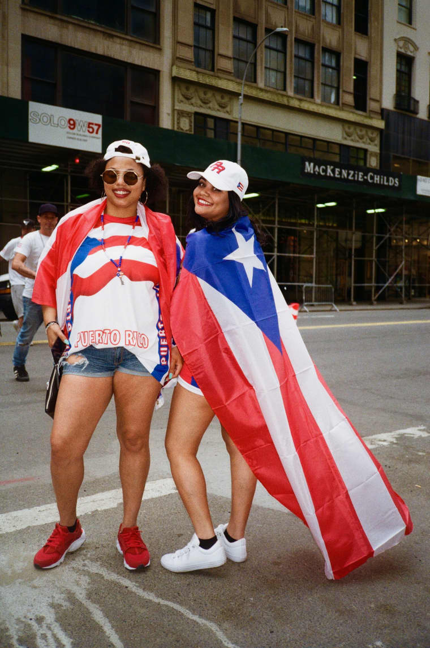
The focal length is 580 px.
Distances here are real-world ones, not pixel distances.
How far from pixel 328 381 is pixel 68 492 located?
505 centimetres

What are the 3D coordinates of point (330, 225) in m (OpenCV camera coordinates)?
(5.47, -4.67, 27.80)

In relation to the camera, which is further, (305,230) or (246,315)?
(305,230)

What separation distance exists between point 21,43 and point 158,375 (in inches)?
771

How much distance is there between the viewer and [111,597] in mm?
2482

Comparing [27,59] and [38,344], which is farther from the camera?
[27,59]

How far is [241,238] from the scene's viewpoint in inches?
108

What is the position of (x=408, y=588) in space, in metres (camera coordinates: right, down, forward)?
(0.87, 1.18, 2.61)

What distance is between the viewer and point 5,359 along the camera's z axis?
8.41 metres

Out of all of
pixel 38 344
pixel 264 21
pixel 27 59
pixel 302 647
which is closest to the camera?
pixel 302 647

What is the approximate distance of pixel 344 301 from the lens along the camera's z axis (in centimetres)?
2819

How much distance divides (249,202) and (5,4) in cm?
1114

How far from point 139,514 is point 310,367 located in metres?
1.38

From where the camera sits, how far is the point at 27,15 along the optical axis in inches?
738

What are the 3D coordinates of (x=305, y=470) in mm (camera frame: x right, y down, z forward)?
(406, 657, 2629)

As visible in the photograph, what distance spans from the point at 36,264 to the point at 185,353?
212 inches

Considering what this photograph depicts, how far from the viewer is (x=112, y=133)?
1653 cm

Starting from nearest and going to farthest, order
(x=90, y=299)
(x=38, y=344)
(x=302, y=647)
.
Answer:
(x=302, y=647), (x=90, y=299), (x=38, y=344)

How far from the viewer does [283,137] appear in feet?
87.4

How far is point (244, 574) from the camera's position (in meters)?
2.72

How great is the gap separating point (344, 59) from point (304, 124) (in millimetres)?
4542

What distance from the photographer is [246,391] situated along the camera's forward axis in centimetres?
268

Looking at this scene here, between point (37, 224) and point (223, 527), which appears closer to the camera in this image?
point (223, 527)
